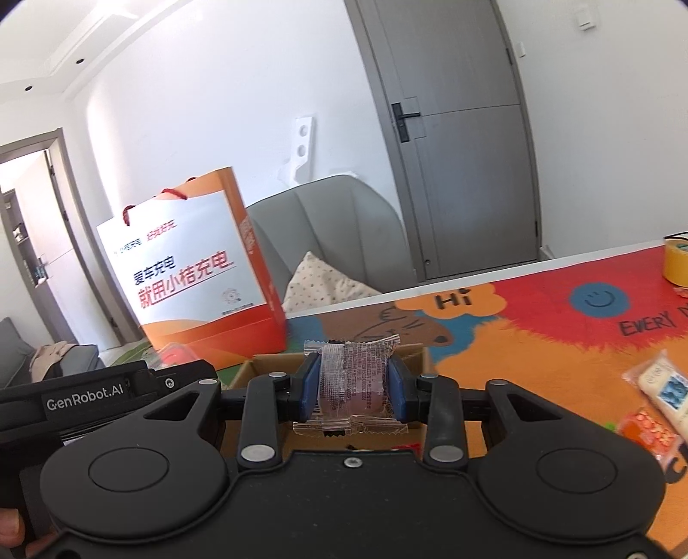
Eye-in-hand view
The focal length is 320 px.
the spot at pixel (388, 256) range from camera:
93 cm
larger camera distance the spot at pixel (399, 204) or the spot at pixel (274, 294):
the spot at pixel (399, 204)
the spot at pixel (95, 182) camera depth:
192 cm
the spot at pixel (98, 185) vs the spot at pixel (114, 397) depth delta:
185 cm
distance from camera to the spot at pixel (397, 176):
177 cm
